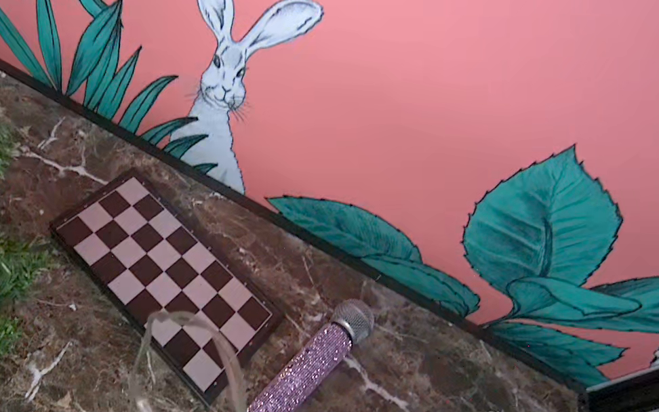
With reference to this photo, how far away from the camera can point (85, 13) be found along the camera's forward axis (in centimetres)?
57.0

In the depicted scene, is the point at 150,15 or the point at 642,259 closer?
the point at 150,15

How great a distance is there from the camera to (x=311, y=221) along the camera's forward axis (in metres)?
0.726

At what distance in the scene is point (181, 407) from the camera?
47.7 cm

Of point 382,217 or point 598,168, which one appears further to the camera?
point 382,217

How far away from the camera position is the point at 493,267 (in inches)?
27.53

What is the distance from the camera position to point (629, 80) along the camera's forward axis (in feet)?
1.696

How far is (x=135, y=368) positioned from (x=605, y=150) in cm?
54.0

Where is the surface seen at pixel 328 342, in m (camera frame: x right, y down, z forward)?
(-0.007, 0.154, 0.566)

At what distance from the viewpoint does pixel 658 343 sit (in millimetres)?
710

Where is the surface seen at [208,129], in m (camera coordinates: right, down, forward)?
(-0.181, -0.105, 0.658)

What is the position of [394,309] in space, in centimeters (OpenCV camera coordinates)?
(8.1, 13.7, 69.0)

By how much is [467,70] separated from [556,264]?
0.276m

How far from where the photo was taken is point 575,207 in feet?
2.017

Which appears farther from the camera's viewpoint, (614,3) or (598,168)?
(598,168)

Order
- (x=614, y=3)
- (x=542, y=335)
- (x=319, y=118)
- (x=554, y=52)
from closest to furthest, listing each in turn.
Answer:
(x=614, y=3), (x=554, y=52), (x=319, y=118), (x=542, y=335)

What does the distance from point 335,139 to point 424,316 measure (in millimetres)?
271

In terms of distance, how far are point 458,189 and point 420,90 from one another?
0.136 m

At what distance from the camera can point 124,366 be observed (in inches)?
18.57

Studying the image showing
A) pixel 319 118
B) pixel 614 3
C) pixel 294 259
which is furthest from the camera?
pixel 294 259

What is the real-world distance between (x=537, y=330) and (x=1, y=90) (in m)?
0.858

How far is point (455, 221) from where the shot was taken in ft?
2.185

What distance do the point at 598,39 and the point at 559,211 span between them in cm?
19.3
